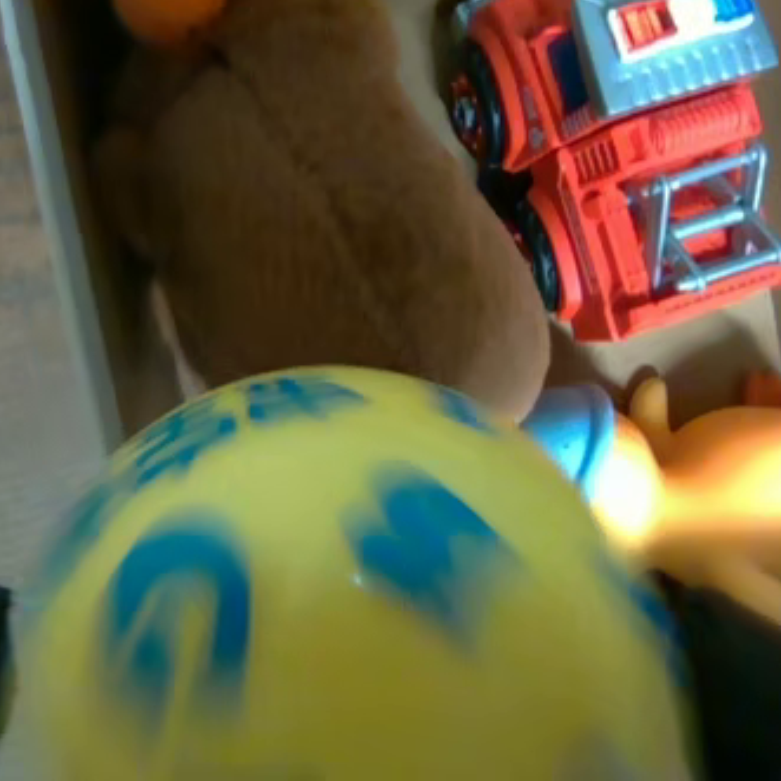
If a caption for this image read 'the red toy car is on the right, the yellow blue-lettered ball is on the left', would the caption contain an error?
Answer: No
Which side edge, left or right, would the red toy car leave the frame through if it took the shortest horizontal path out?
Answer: Right
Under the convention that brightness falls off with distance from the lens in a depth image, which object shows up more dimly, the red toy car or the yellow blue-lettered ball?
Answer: The red toy car
